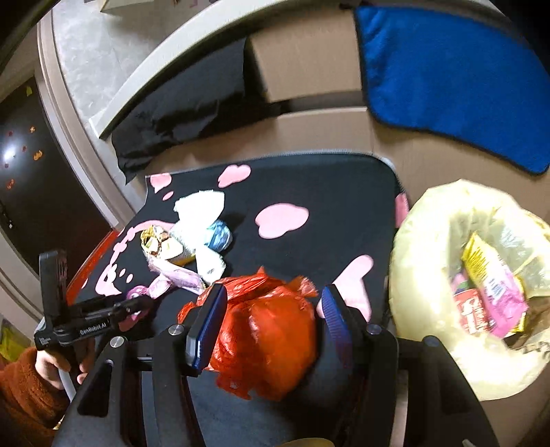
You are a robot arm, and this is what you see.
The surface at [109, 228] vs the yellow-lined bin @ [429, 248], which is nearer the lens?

Looks like the yellow-lined bin @ [429, 248].

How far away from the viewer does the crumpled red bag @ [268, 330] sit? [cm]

Somewhere near 12.2 centimetres.

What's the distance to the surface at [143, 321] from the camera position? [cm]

23.1 centimetres or so.

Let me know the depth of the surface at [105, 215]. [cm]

171.4 centimetres.

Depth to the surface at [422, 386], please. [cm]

The surface at [422, 386] sits about 4.4 centimetres away.

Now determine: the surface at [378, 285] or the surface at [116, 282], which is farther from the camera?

My answer is the surface at [116, 282].

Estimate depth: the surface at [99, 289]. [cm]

Approximately 32.5 centimetres.

